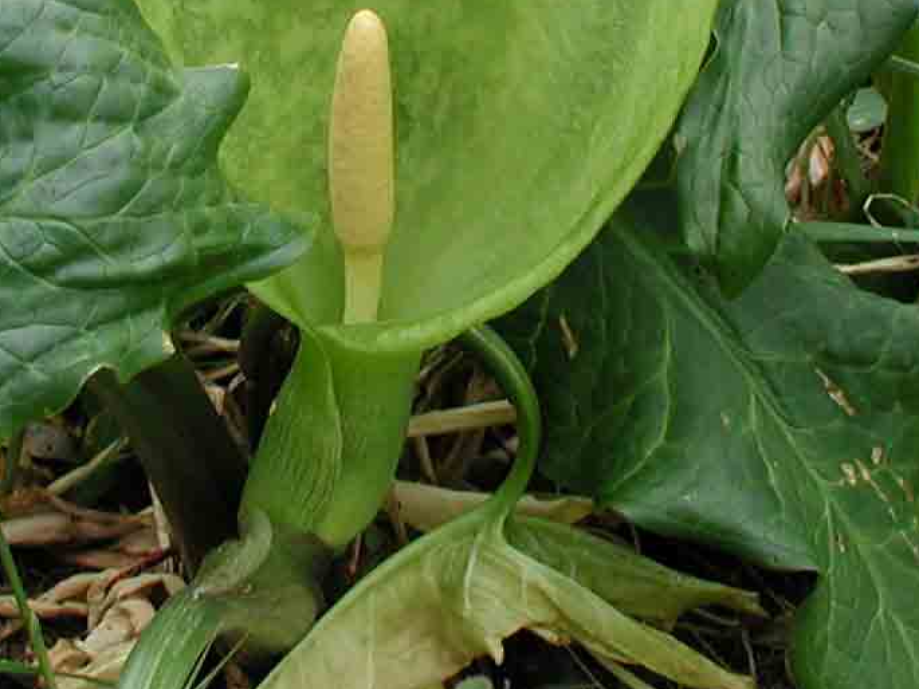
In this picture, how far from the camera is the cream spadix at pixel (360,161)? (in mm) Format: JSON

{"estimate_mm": 824}

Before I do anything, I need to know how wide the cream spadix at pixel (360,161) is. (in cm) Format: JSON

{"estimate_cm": 1.6}

